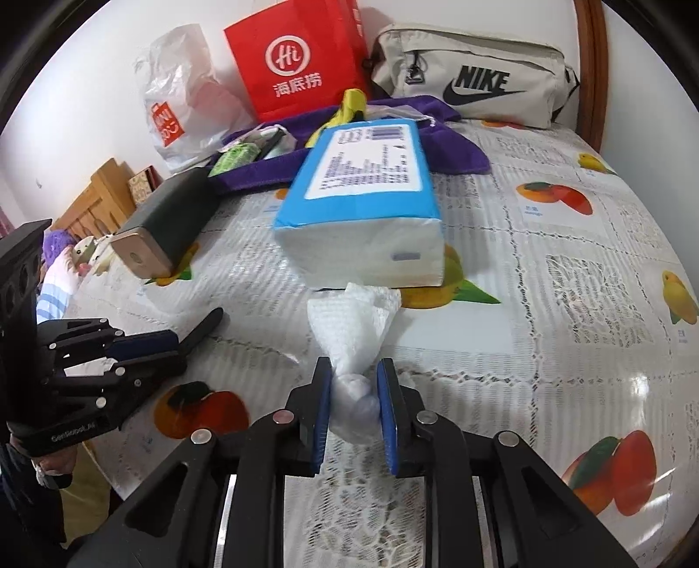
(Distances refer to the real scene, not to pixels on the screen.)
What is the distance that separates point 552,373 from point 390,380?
0.090 meters

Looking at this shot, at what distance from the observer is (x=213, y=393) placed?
0.142 metres

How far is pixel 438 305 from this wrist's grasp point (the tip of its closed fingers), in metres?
0.060

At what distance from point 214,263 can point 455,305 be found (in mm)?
202

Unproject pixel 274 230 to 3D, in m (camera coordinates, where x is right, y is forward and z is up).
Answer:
(-0.043, 0.137, 0.036)

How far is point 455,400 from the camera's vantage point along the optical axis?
0.115 metres

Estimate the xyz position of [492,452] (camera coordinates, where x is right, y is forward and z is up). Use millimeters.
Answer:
(41, 62, -46)

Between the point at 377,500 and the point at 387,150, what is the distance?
0.663 ft

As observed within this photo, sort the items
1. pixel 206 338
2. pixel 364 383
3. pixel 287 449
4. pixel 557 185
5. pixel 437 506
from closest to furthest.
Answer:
1. pixel 437 506
2. pixel 287 449
3. pixel 364 383
4. pixel 206 338
5. pixel 557 185

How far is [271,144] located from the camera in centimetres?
31.2

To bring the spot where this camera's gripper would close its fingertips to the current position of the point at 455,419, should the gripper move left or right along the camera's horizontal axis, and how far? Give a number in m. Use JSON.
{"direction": "right", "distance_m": 0.045}

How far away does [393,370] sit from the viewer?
0.108 m

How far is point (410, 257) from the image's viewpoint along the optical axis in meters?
0.140

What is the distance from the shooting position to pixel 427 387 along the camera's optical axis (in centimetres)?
12.2

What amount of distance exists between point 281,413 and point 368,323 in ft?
0.209

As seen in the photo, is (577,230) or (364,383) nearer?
(364,383)

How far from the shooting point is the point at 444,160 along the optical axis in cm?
23.1

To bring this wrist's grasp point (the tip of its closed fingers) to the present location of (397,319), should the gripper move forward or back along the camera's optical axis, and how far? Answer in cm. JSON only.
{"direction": "forward", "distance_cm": 2.0}

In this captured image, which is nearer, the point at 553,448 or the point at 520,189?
the point at 553,448

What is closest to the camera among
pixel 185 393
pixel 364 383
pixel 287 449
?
pixel 287 449

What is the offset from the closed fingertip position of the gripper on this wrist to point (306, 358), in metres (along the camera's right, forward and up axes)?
(-0.028, 0.015, 0.002)

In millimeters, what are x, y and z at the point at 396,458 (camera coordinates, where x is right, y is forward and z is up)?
(12, 66, -46)

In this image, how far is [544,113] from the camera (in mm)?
290

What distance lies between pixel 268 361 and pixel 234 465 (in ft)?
0.287

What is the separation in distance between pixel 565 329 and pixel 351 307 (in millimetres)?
125

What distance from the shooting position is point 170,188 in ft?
0.747

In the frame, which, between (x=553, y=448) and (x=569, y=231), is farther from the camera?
(x=569, y=231)
